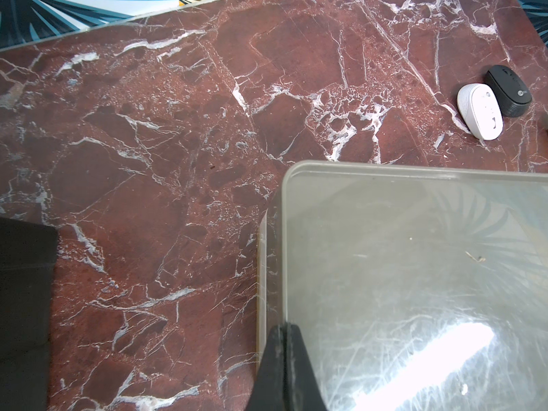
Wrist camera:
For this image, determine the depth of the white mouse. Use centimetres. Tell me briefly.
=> Somewhere near 38.5 centimeters.
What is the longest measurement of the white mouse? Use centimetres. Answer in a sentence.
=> I'd put the white mouse at 9.6 centimeters.
